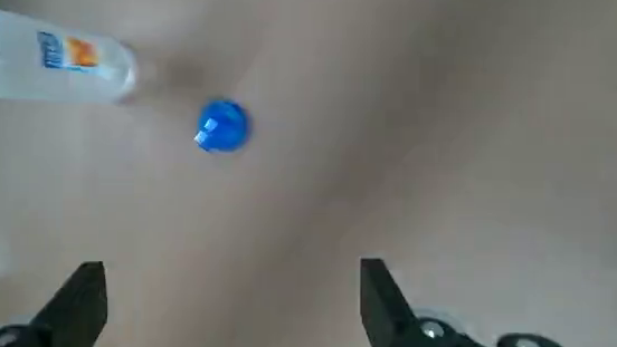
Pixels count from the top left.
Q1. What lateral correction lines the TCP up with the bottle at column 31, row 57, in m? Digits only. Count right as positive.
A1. -0.227

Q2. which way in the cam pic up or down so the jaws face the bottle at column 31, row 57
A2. up

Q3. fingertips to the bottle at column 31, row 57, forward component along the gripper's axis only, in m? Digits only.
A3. 0.295

